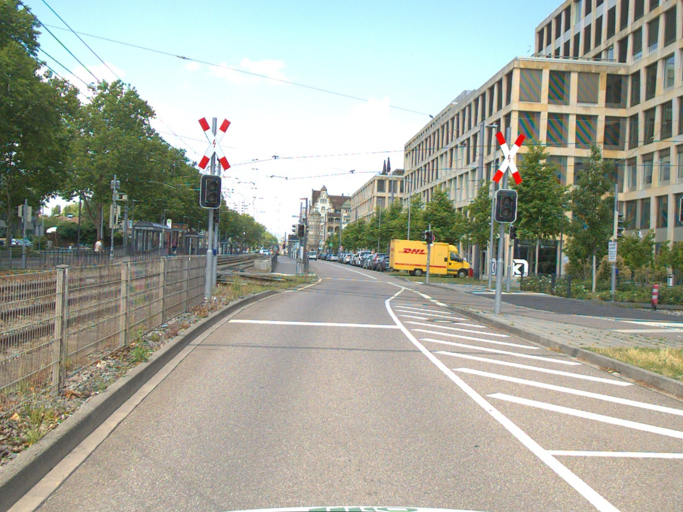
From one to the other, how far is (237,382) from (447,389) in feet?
7.68

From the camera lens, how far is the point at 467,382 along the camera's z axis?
8089 mm

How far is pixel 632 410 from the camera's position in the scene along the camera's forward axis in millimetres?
6910

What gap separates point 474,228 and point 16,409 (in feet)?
149

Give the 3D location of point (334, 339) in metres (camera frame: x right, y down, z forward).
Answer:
(-0.11, 1.35, 11.71)

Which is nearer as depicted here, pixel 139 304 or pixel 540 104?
pixel 139 304

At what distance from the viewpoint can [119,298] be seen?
828cm

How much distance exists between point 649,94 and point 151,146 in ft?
168

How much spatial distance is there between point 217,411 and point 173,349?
298 cm

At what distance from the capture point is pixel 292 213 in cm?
4591

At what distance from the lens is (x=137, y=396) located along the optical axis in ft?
22.6

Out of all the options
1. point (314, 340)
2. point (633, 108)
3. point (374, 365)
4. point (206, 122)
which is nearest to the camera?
point (374, 365)

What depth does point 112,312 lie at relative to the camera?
25.9 feet

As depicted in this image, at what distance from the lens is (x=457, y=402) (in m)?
7.02

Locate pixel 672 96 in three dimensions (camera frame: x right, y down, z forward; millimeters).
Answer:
(26926, -12375, 56689)

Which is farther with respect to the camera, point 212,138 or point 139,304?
point 212,138

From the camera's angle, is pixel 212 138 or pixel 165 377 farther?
pixel 212 138

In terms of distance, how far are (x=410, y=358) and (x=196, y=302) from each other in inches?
252

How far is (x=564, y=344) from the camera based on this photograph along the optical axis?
1158cm

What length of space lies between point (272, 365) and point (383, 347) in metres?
2.63

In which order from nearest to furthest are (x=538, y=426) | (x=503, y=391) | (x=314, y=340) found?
(x=538, y=426) → (x=503, y=391) → (x=314, y=340)

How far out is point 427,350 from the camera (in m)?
10.7

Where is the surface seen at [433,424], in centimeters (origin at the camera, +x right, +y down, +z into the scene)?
(81, 142, 612)
